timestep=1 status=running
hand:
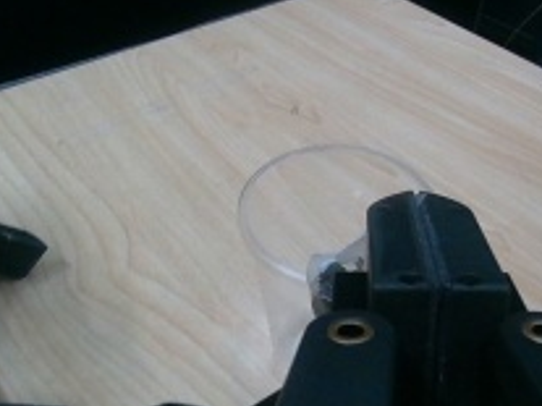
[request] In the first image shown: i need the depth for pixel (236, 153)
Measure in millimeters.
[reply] 372 mm or so.
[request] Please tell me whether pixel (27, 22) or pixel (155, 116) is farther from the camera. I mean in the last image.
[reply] Pixel (27, 22).
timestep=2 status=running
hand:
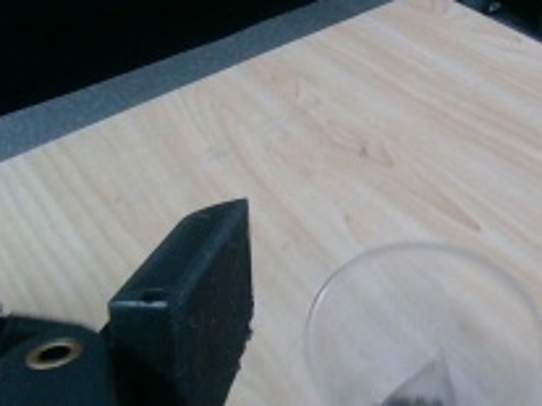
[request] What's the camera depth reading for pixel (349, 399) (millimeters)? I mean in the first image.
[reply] It's roughly 61 mm from the lens.
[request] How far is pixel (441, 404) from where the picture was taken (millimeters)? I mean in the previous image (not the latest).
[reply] The camera is 81 mm from pixel (441, 404).
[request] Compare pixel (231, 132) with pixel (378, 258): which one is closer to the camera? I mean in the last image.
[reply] Pixel (378, 258) is closest.
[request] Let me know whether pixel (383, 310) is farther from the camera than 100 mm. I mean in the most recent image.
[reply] yes
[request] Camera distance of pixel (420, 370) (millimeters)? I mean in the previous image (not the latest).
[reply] Its depth is about 81 mm.
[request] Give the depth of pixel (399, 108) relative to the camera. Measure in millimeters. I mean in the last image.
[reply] It's about 397 mm away.
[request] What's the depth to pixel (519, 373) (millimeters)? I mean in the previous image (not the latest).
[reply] Looks like 64 mm.
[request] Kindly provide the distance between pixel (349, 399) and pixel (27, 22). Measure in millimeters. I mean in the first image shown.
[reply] Estimated: 1006 mm.
